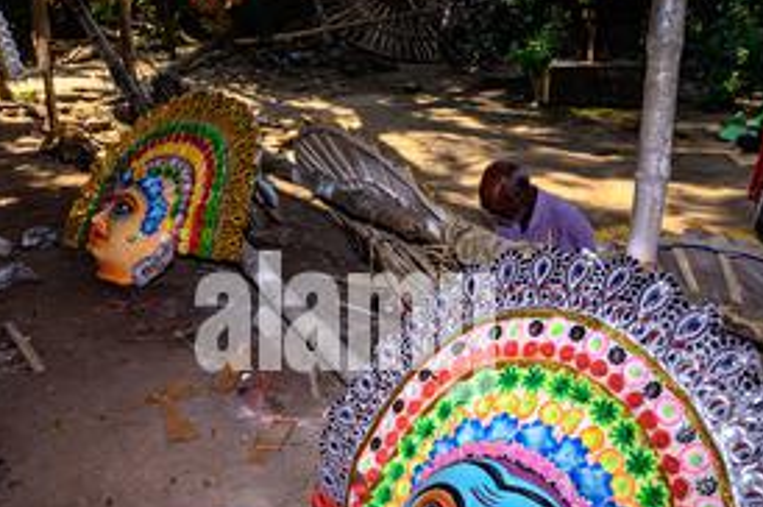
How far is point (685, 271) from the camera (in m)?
3.084
